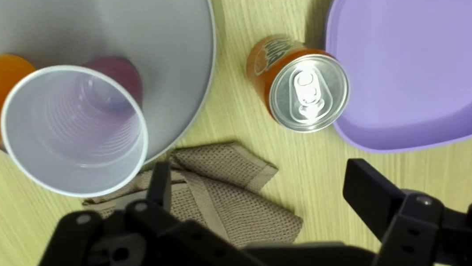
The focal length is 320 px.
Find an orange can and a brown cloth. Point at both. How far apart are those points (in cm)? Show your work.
Orange can: at (297, 77), depth ≈ 21.0 cm
Brown cloth: at (220, 176), depth ≈ 34.7 cm
Difference in the image plane ≈ 8.8 cm
Depth difference = 34.7 − 21.0 = 13.7 cm
Total distance = √(difference in the image plane² + depth difference²) = √(8.8² + 13.7²) = 16.3 cm
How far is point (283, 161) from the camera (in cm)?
34.8
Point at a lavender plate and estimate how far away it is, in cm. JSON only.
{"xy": [401, 30], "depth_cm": 29.5}
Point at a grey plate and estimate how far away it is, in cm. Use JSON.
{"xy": [55, 21], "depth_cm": 29.1}
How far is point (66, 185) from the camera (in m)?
0.217
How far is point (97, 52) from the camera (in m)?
0.301
